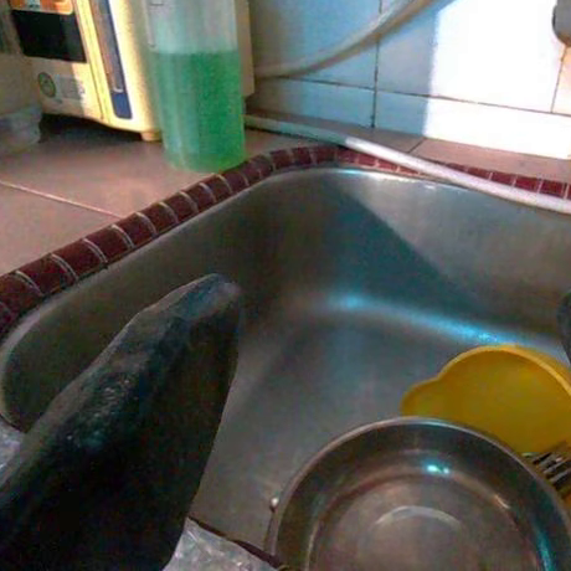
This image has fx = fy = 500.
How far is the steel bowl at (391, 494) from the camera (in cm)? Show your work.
Physical size ≈ 16.1 cm
Endpoints: (284, 494), (557, 494)
Apparent size = 557 - 284 = 273 px
Depth = focal length * physical size / apparent size = 500 * 16.1 / 273 = 29.5 cm
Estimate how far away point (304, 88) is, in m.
0.512
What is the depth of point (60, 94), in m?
0.398
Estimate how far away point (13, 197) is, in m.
0.322
